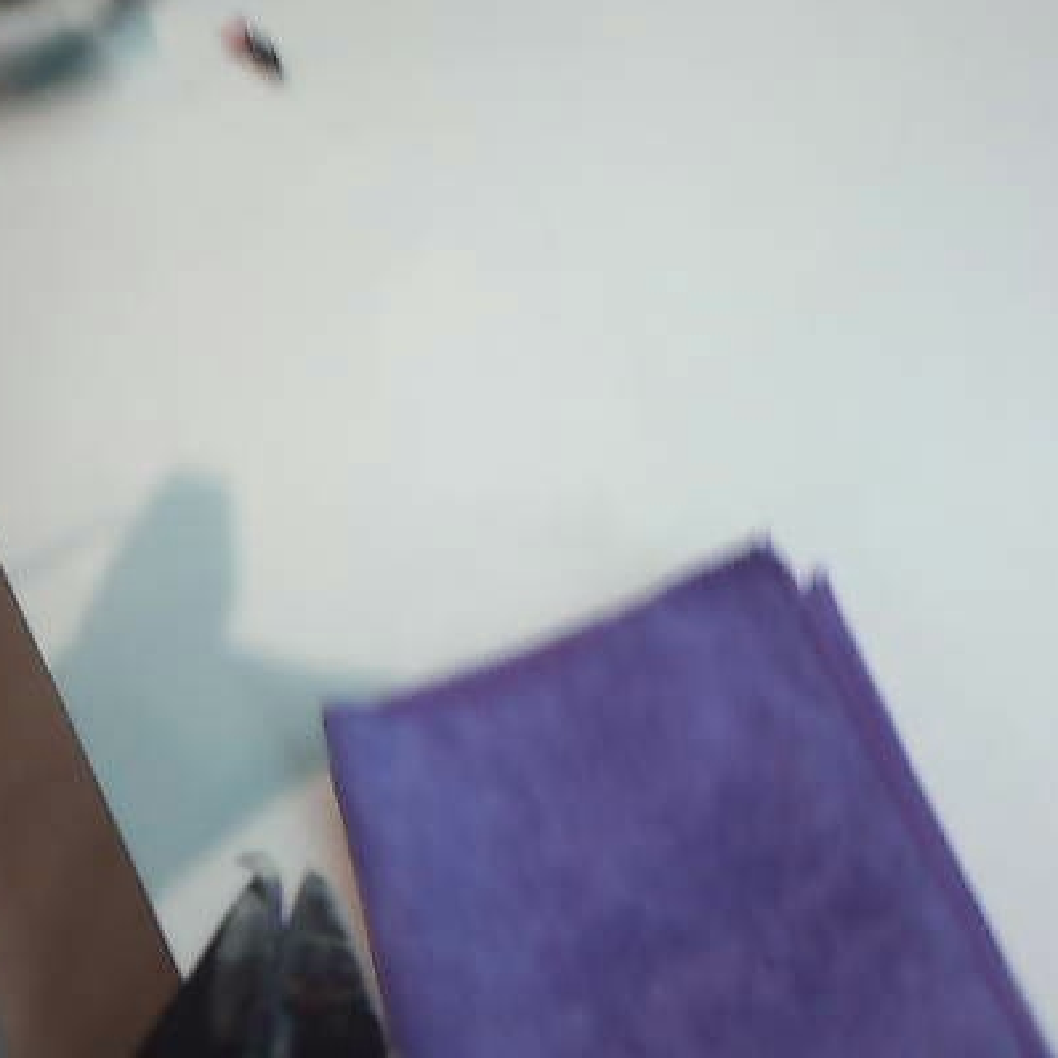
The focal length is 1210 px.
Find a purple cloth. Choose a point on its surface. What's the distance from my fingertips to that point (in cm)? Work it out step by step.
Where the fingertips would meet: pixel (293, 887), depth ~ 9.6 cm
Purple cloth: pixel (647, 838), depth ~ 32.4 cm
Forward = object depth - fingertip depth = 32.4 - 9.6 = 22.8 cm
Right of the fingertips ~ 7.3 cm
Down from the fingertips ~ 7.6 cm
Distance = sqrt(forward**2 + right**2 + down**2) = sqrt(22.8**2 + 7.3**2 + 7.6**2) = 25.1 cm
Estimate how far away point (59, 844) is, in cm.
129.9
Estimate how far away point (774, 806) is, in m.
0.311
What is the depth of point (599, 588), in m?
0.382
